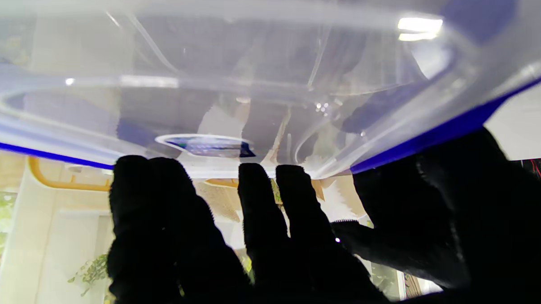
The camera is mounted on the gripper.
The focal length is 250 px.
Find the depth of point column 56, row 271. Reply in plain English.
Point column 56, row 271 sits 15.8 inches from the camera.
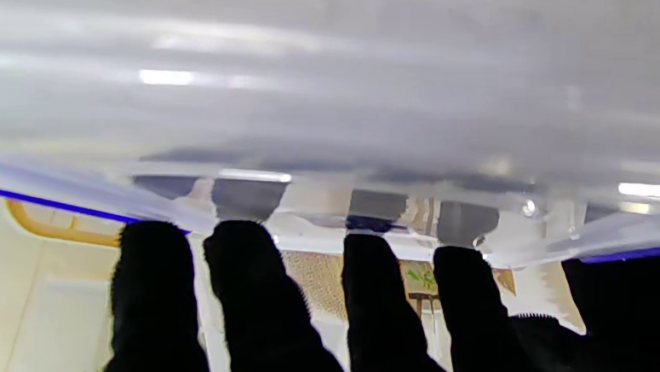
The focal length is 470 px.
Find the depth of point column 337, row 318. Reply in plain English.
Point column 337, row 318 sits 25.8 inches from the camera.
